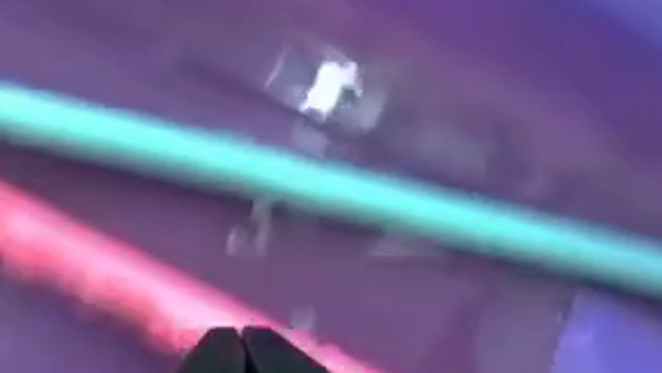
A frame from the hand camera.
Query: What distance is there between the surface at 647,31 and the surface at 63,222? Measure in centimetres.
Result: Close to 10.3cm.
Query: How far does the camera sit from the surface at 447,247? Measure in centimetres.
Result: I'd estimate 12.9cm.
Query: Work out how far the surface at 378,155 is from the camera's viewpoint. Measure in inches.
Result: I'd say 5.0in.
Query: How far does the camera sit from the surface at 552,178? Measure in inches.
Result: It's roughly 5.3in from the lens.
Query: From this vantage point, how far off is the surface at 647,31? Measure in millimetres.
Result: Its depth is about 140mm.
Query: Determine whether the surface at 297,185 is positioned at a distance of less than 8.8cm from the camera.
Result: No
